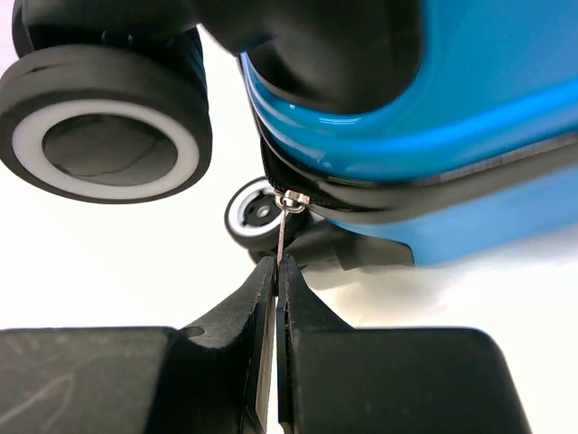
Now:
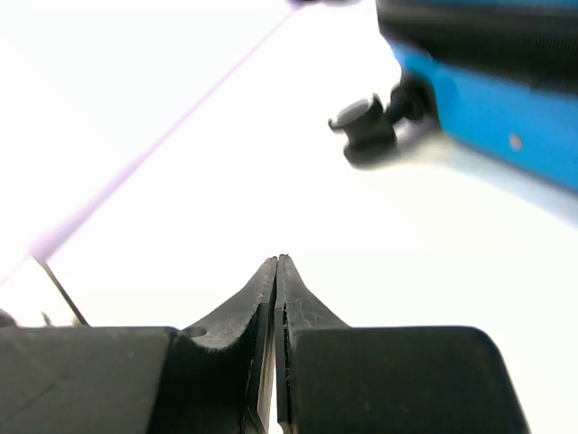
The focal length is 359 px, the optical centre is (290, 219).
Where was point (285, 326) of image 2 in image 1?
on the gripper
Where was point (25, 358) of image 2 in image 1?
on the gripper
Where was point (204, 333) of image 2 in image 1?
on the gripper
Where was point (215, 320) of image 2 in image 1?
on the gripper
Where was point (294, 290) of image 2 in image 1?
on the gripper
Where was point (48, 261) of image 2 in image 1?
out of view
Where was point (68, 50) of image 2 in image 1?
out of view
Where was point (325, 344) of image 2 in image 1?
on the gripper
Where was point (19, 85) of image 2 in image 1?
out of view
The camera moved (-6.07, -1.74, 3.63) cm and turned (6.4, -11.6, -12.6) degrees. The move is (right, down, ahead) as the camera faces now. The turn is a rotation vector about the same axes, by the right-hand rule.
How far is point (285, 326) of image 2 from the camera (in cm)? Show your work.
Same point in image 1: it moves with the camera, so can't triangulate
Depth: about 7.9 cm
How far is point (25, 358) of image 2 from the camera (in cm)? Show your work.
Same point in image 1: it moves with the camera, so can't triangulate
Depth: about 3.2 cm
